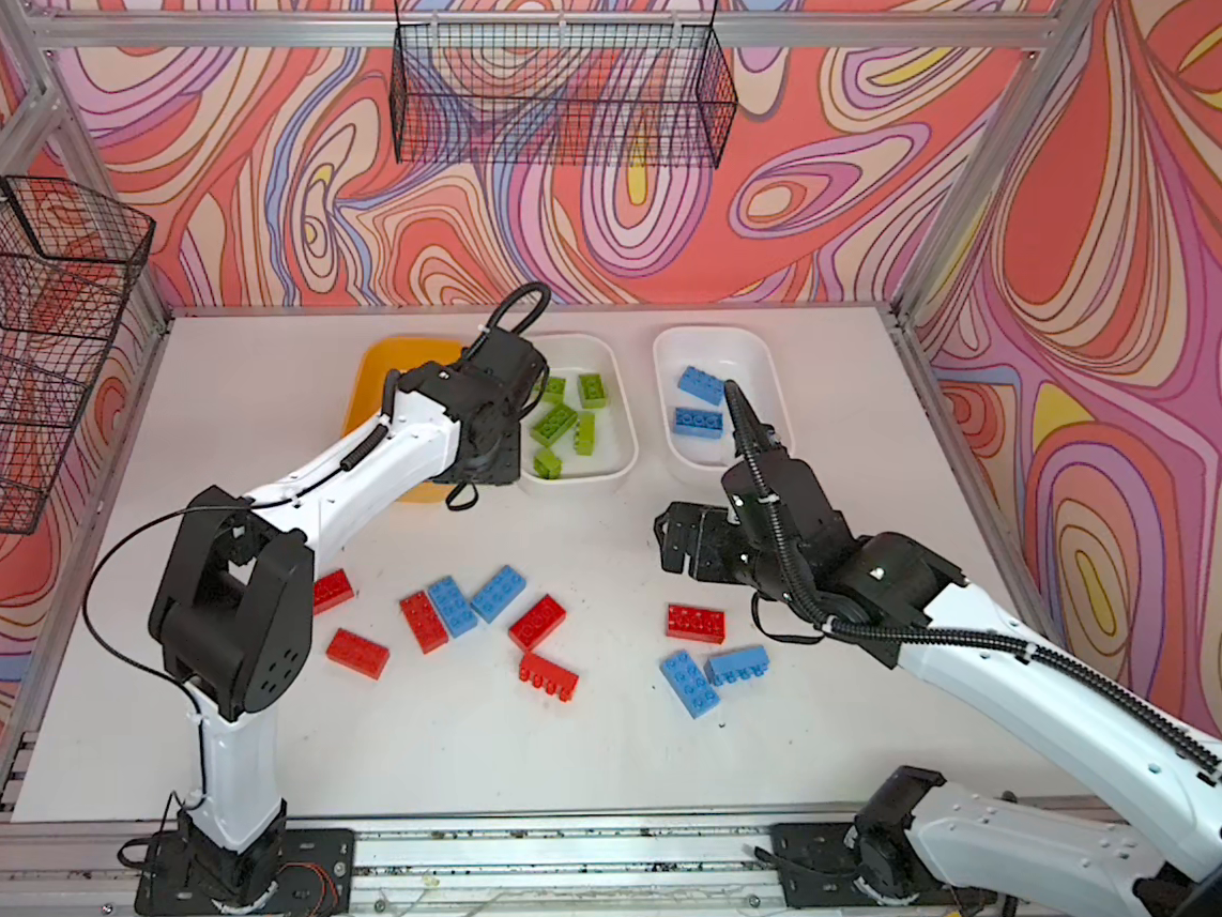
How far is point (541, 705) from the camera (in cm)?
85.4
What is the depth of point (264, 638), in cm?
48.1
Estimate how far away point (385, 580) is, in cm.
94.4
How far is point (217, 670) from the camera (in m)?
0.49
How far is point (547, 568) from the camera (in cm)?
95.0
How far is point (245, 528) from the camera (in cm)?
52.5
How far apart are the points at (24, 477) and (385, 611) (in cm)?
40.3
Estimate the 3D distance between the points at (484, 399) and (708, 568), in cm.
25.8
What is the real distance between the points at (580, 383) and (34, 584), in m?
0.75
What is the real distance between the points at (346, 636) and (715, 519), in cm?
44.0
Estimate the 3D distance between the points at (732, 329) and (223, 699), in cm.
86.3
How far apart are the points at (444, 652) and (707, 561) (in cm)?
34.1
